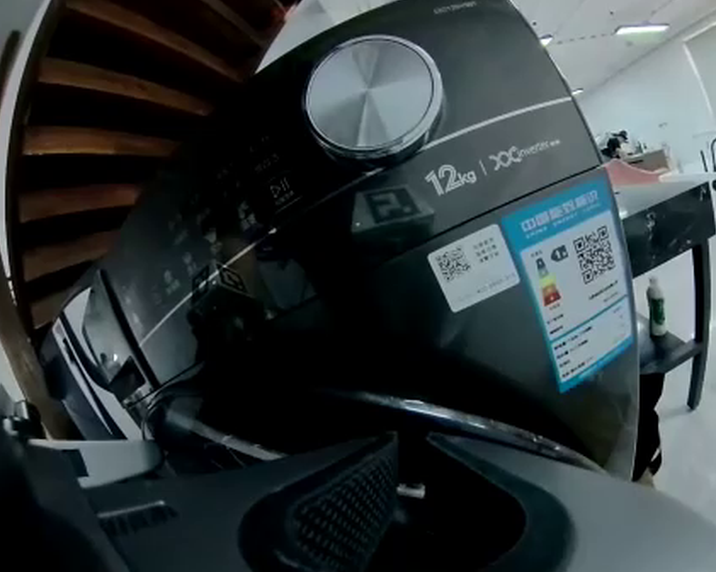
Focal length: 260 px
Along the camera's viewing axis, the surface at (291, 293) is six inches out.
A string stretched from the surface at (541, 184) to the silver knob at (371, 94) would measure four inches.
The scene depth at the silver knob at (371, 94) is four inches.
The surface at (291, 293) and the surface at (432, 317) sit about three inches from each other.
